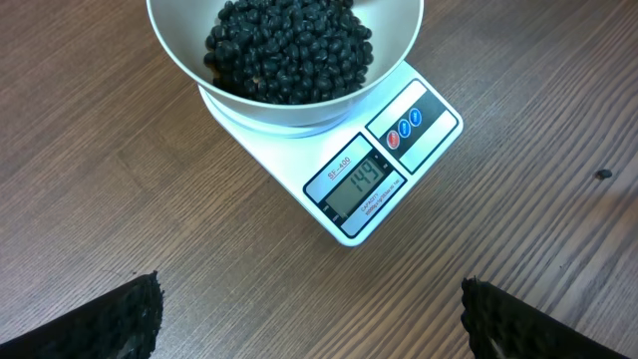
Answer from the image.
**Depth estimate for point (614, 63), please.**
32.8 centimetres

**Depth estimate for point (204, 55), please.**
24.2 centimetres

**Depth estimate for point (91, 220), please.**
25.4 centimetres

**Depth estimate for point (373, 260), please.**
26.3 centimetres

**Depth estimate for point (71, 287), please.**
24.1 centimetres

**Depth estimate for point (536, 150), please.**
29.8 centimetres

